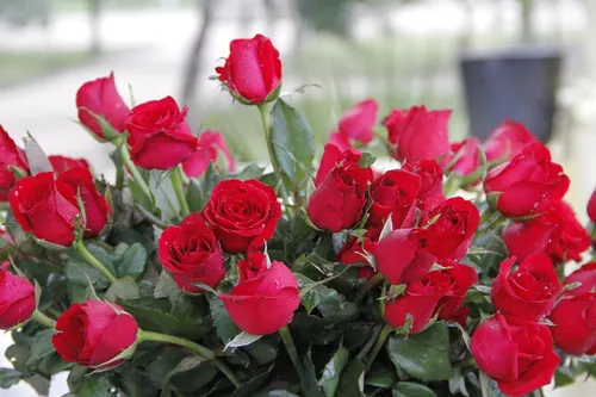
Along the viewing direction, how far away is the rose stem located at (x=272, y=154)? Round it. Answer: 36 in
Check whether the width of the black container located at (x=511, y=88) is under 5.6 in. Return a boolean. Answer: false
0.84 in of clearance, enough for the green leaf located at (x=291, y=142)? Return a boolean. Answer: false
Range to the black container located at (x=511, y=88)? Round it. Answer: 123 in
